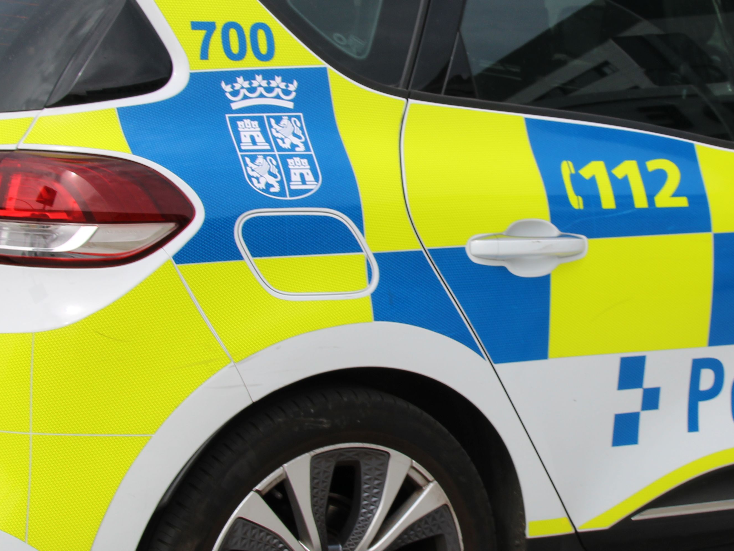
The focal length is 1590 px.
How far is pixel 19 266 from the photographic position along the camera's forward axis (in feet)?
8.38

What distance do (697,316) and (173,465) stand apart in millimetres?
1067

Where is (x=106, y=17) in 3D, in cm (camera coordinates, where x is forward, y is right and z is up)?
(271, -43, 43)

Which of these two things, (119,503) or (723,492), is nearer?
(119,503)

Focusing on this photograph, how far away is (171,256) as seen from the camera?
8.42 feet

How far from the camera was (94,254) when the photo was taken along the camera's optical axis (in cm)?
254

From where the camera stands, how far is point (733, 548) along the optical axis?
3.21 metres

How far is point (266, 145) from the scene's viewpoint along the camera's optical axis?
270 cm

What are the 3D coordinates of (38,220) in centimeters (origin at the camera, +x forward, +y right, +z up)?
(255, -51, 9)

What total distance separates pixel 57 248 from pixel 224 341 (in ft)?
0.97

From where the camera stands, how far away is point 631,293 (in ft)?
9.72

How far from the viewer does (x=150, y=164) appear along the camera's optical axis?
8.51ft

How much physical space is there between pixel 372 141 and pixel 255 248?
0.31 metres

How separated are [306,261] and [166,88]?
14.4 inches

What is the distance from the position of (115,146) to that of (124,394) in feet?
1.29

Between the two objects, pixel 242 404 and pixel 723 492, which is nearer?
pixel 242 404

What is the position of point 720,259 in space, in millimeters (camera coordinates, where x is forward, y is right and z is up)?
(3051, 686, 30)

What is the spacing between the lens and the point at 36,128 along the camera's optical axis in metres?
2.61

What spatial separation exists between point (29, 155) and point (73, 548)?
620 millimetres

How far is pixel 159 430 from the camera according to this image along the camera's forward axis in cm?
257
